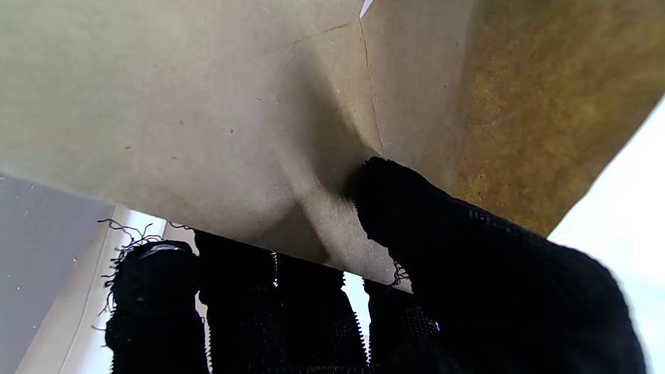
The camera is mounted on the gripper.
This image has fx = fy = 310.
How far is the surface at <26, 197> from me, looking through this camera?
a. 12.9 centimeters
b. 2.8 centimeters
c. 6.0 centimeters
d. 27.3 centimeters

d

Checking: how far is the surface at <63, 227> from my camera right now?
a. 121.7 centimeters
b. 51.9 centimeters
c. 79.5 centimeters
d. 33.9 centimeters

d

the depth at the surface at <71, 354>?
a. 157.0 centimeters
b. 80.1 centimeters
c. 307.8 centimeters
d. 40.9 centimeters

d

How far would I have to move to get from the surface at <636, 246> to the surface at <32, 337> in a straight line?
a. 175.9 centimeters
b. 89.9 centimeters
c. 45.9 centimeters

b

Distance from camera to the surface at <31, 289>: does it exceed 80 centimeters?
a. No
b. Yes

a

I need to know if the surface at <656, 251> is closer than 20 centimeters to the camera.
a. Yes
b. No

b

